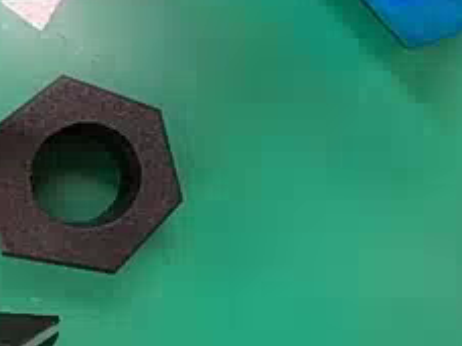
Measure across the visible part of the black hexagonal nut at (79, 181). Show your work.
Actual size: about 9.1 cm
Edges: (54, 83), (103, 271)
Size in pixels = sqrt((103 - 54)^2 + (271 - 83)^2) = 194 px
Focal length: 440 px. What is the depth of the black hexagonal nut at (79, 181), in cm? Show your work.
Depth = focal length * actual size / size in pixels = 440 * 9.1 / 194 = 20.6 cm
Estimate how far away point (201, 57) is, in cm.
29.5
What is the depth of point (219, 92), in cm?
29.9
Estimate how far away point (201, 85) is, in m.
0.293
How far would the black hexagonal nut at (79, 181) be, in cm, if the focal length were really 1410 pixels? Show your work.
Depth = focal length * actual size / size in pixels = 1410 * 9.1 / 194 = 66.1 cm
